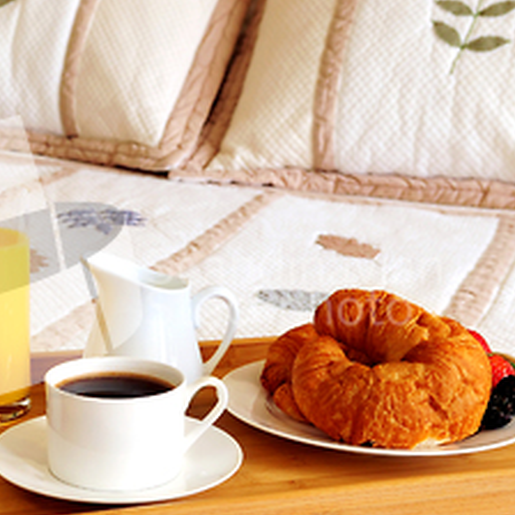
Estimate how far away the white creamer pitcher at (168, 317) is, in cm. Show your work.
Opposite edges: (86, 283), (237, 320)
Physical span ≈ 10.7 cm
Span in the image = √((237 - 86)² + (320 - 283)²) = 155 px
Focal length ≈ 1070 px
Depth = focal length × physical span / span in the image = 1070 × 10.7 / 155 = 73.9 cm
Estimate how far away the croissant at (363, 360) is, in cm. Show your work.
Opposite edges: (261, 374), (492, 374)
Physical span ≈ 14.6 cm
Span in the image = 492 - 261 = 231 px
Depth = focal length × physical span / span in the image = 1070 × 14.6 / 231 = 67.6 cm
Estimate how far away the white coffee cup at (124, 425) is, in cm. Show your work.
Opposite edges: (45, 407), (226, 407)
Physical span ≈ 10.4 cm
Span in the image = 226 - 45 = 181 px
Depth = focal length × physical span / span in the image = 1070 × 10.4 / 181 = 61.5 cm
